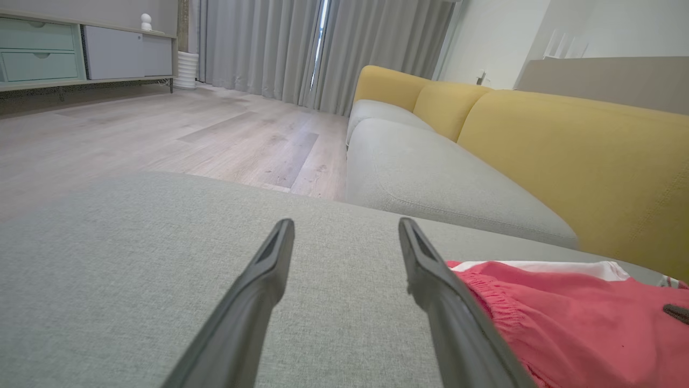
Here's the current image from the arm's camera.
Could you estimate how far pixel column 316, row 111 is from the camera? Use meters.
3.329 m or so.
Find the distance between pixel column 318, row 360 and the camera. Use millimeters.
Pixel column 318, row 360 sits about 177 mm away.
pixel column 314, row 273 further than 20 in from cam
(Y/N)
N.
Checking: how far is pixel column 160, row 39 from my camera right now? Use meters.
2.061 m, roughly.
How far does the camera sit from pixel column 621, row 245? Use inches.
I'd estimate 23.7 in.
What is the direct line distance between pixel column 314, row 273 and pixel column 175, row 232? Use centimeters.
Looks like 14.7 cm.
